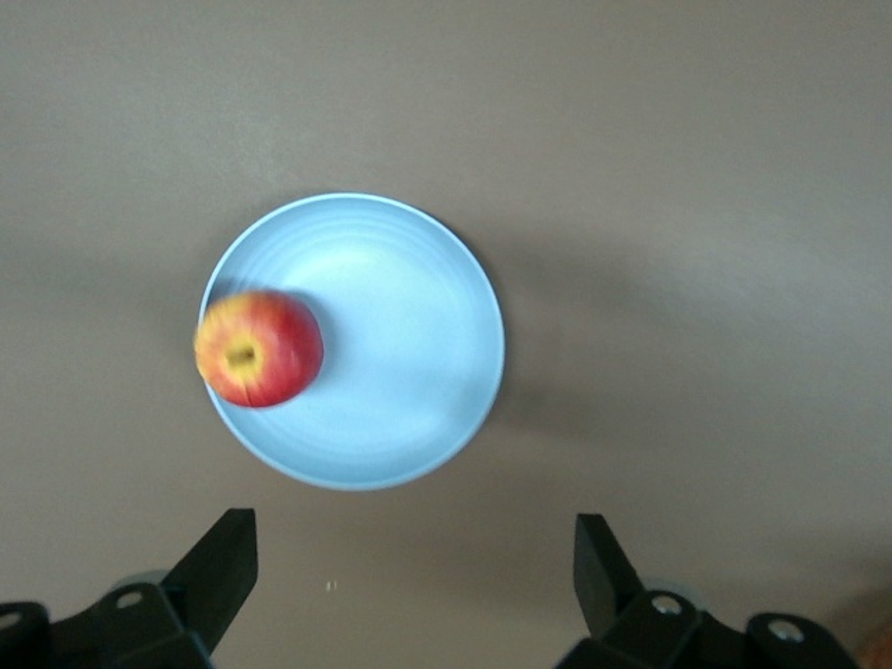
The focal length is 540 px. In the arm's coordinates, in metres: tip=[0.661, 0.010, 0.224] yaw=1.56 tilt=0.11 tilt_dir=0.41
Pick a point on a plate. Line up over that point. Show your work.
Plate: pixel (404, 361)
Spot straight below the gripper: (420, 370)
Gap right in the image ≈ -0.011 m
Gap up in the image ≈ 0.007 m
Image right, in the arm's axes = (cos(yaw), sin(yaw)) = (cos(1.56), sin(1.56)) = (0.011, 1.000)
Image up, in the arm's axes = (-sin(yaw), cos(yaw)) = (-1.000, 0.011)
Move = gap right · image right + gap up · image up = -0.011 · (0.011, 1.000) + 0.007 · (-1.000, 0.011) = (-0.007, -0.011) m
Goal = tip + move = (0.661, 0.010) + (-0.007, -0.011) = (0.654, -0.001) m
Length of the move = √((-0.007)² + (-0.011)²) = 0.013 m
Lined up before moving (within 0.02 m)? 0.013 < 0.02, so yes
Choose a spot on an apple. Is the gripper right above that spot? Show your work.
Apple: pixel (258, 349)
Spot straight below the gripper: (420, 370)
Gap right in the image ≈ -0.095 m
Gap up in the image ≈ 0.028 m
Image right, in the arm's axes = (cos(yaw), sin(yaw)) = (cos(1.56), sin(1.56)) = (0.011, 1.000)
Image up, in the arm's axes = (-sin(yaw), cos(yaw)) = (-1.000, 0.011)
Move = gap right · image right + gap up · image up = -0.095 · (0.011, 1.000) + 0.028 · (-1.000, 0.011) = (-0.029, -0.095) m
Goal = tip + move = (0.661, 0.010) + (-0.029, -0.095) = (0.632, -0.085) m
Length of the move = √((-0.029)² + (-0.095)²) = 0.099 m
Lined up (within 0.02 m)? 0.099 ≥ 0.02, so no
